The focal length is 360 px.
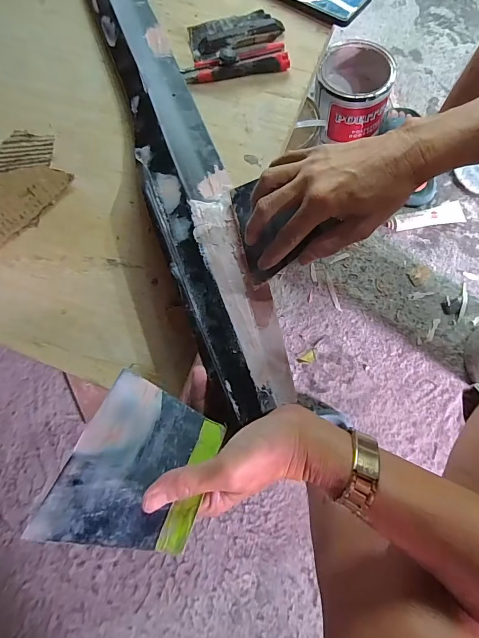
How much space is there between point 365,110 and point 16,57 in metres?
0.607

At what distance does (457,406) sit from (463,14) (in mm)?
1095

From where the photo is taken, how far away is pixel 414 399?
717 millimetres

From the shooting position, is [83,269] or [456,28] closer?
[83,269]

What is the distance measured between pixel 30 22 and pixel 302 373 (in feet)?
2.472

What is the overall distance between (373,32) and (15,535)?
144.5 centimetres

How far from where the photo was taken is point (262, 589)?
0.708m

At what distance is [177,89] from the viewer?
41.9 cm

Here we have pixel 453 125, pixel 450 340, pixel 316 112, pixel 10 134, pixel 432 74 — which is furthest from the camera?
pixel 432 74

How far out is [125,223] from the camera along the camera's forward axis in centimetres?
40.1

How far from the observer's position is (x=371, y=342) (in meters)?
0.744

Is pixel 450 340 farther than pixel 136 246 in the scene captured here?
Yes

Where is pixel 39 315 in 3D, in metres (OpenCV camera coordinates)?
(-0.201, -0.011, 0.391)

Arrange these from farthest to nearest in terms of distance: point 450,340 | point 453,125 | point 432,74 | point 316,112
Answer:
1. point 432,74
2. point 450,340
3. point 316,112
4. point 453,125

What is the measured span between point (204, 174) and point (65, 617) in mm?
776

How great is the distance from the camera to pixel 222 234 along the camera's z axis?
0.360m

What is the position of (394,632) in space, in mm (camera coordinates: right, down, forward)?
(105, 199, 268)

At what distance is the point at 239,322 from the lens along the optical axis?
0.338 metres

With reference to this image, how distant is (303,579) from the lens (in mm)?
697

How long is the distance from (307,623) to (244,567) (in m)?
0.128

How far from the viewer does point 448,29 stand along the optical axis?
0.840m

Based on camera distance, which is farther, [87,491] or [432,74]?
[432,74]

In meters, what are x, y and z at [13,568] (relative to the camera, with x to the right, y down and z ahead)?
(-0.393, 0.423, 0.771)
